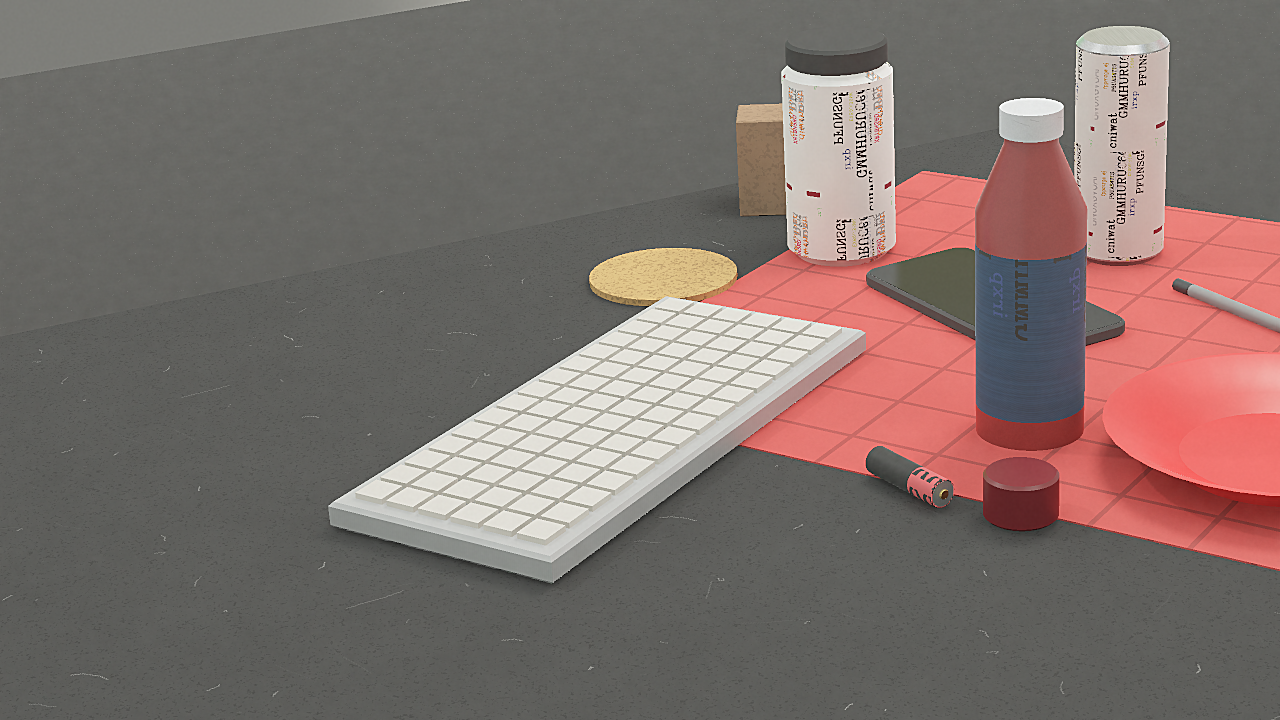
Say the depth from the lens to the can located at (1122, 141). Approximately 1.33 m.
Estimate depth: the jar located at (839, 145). About 1.35 m.
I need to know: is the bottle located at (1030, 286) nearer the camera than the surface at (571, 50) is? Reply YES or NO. YES
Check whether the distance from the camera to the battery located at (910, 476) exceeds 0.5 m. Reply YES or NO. YES
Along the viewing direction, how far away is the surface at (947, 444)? Depth: 1.15 m.
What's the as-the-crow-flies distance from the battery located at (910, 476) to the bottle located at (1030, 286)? Best guess: 0.11 m.
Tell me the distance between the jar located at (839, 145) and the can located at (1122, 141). I get 0.16 m.
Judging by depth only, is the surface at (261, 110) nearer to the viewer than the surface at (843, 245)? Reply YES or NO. NO
